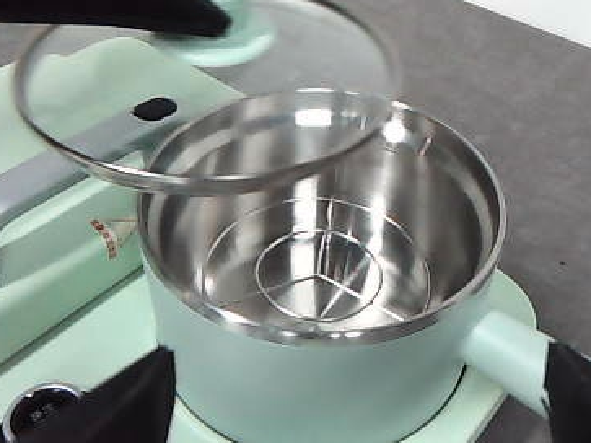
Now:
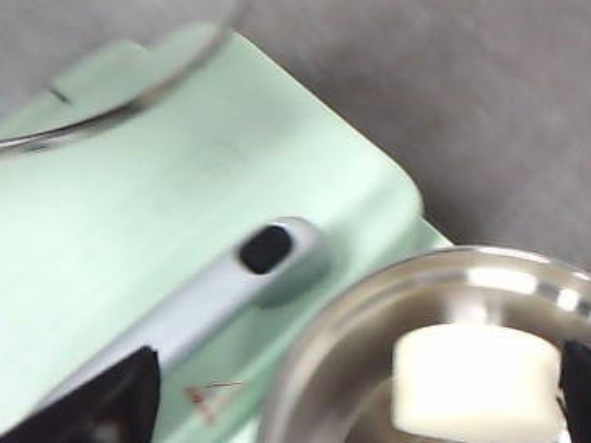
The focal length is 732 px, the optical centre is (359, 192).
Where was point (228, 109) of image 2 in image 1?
[130, 73]
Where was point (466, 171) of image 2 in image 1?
hidden
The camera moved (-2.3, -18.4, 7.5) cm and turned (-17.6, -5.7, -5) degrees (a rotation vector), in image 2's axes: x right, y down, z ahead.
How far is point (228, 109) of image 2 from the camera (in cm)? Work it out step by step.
Same point in image 1: (130, 73)
Lens distortion: small
Corrected for the turn = (130, 73) rotated by (17.6, 5.7, 5) degrees = (210, -190)
Shift in y = -190 - 109 = -299 px
Pixels from centre = -190 - 192 = -382 px
Depth = (focal length * move down - pixels from centre * move ahead) / shift = (732 * (-18.4) - (-382) * 7.5) / (-299) = (-13468.8 - (-2865)) / (-299) = -10603.8 / (-299) = 35.5 cm
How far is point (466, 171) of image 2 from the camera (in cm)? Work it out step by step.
Same point in image 1: hidden, so can't triangulate
Depth ≈ 44.9 cm
